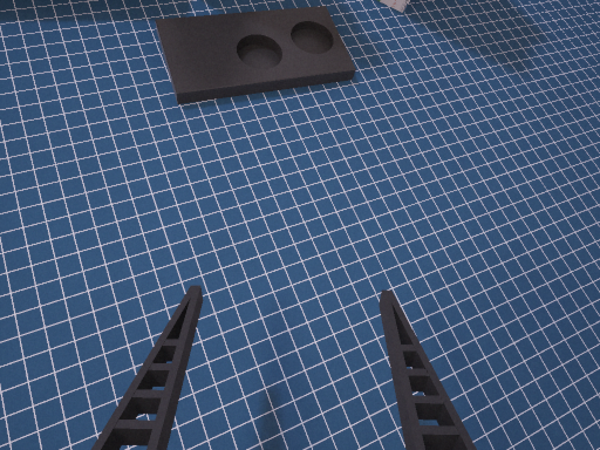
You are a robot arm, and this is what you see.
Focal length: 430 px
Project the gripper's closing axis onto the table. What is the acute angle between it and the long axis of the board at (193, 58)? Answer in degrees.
20
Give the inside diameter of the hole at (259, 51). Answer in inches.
1
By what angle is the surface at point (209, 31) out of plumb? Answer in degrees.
90
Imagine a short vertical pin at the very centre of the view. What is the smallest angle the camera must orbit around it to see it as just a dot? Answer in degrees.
26
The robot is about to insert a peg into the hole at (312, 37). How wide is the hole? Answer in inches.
1
